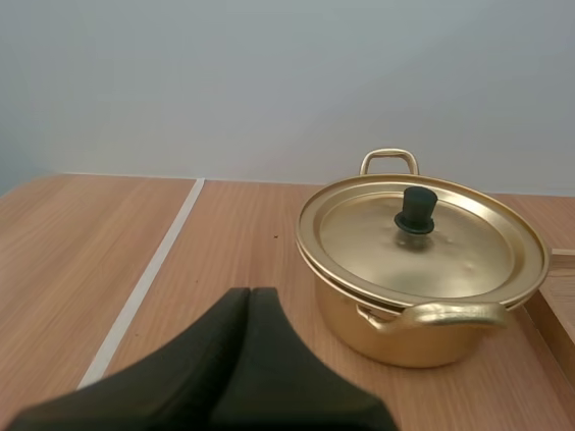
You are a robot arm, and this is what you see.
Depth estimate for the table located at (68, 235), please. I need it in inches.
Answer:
15.6
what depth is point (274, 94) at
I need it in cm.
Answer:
43.9
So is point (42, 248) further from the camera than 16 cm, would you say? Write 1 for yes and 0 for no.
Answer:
1
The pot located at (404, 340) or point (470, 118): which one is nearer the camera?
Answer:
pot located at (404, 340)
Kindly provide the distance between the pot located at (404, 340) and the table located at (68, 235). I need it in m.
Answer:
0.333
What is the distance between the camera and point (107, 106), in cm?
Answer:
46.1
